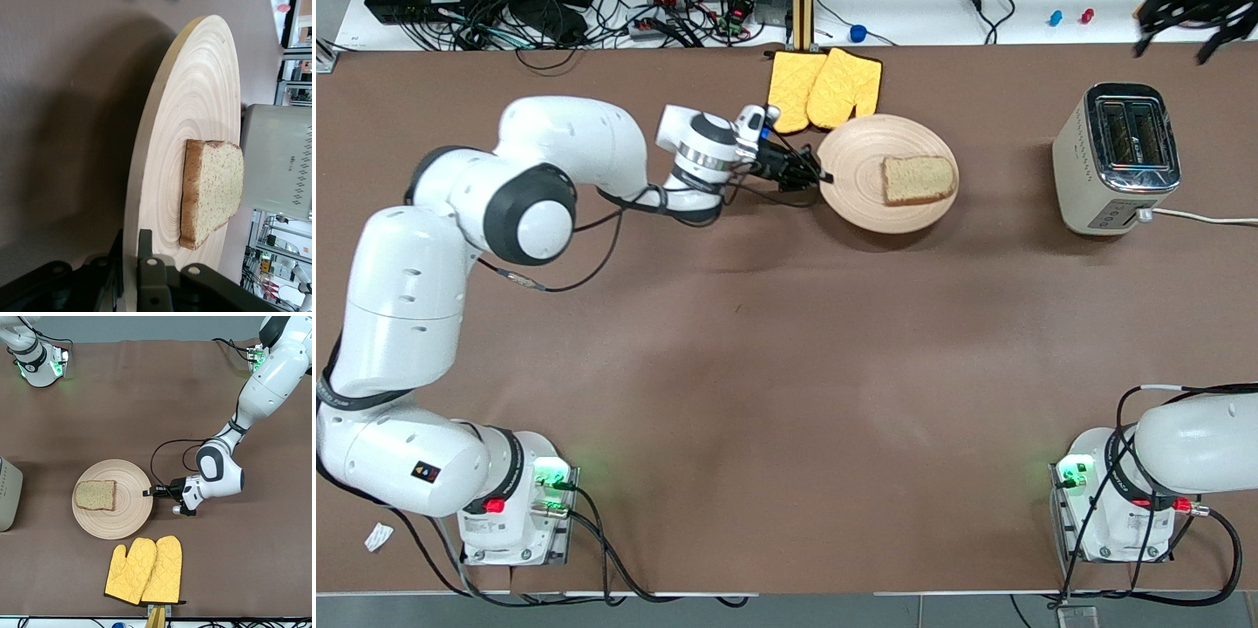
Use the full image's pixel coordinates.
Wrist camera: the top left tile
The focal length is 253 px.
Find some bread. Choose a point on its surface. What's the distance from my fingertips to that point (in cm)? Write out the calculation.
Where the fingertips would meet: pixel (133, 254), depth ≈ 16.4 cm
Bread: pixel (216, 188), depth ≈ 28.1 cm
Forward = object depth - fingertip depth = 28.1 - 16.4 = 11.7 cm
Right of the fingertips ≈ 8.4 cm
Down from the fingertips ≈ -2.9 cm
Distance = √(forward² + right² + down²) = √(11.7² + 8.4² + (-2.9)²) = 14.7 cm
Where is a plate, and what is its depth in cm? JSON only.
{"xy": [199, 116], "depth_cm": 25.6}
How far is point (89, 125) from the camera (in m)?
0.162
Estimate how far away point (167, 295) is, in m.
0.089
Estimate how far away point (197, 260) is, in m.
0.302
